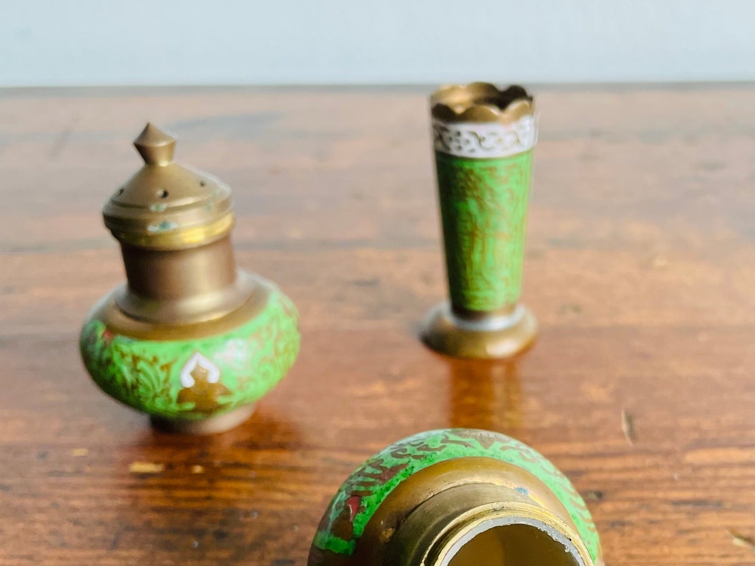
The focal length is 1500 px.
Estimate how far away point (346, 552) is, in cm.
23.1
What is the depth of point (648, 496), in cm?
29.4
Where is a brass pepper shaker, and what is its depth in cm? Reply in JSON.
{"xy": [185, 303], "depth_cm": 29.6}
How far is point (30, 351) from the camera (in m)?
0.341
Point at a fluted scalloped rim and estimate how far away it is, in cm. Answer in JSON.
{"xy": [480, 103], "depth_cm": 33.0}
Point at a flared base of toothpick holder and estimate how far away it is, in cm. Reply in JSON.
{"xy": [479, 333], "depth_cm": 34.1}
